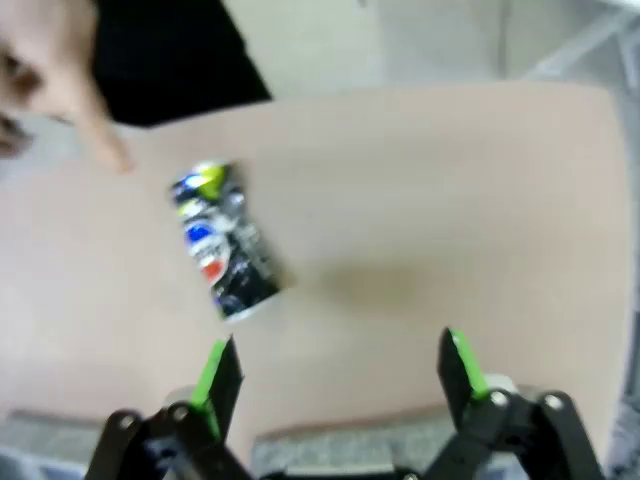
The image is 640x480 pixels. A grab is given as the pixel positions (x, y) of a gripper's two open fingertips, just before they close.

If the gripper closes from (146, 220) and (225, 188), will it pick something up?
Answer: No

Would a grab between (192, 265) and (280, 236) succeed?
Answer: Yes

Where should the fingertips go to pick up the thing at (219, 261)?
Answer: [[190, 265], [271, 213]]

